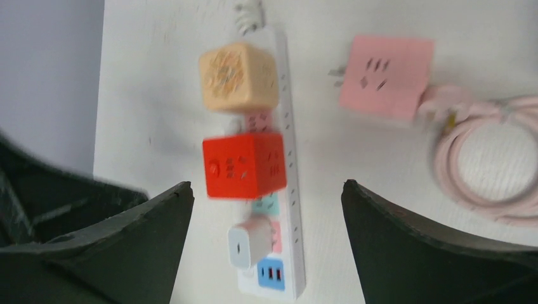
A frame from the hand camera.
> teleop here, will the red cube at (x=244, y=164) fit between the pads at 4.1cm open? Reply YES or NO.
NO
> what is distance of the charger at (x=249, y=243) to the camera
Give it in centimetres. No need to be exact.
About 27cm
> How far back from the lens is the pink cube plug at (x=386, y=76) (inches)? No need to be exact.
About 8in
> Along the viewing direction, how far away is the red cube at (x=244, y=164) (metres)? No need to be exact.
About 0.24m
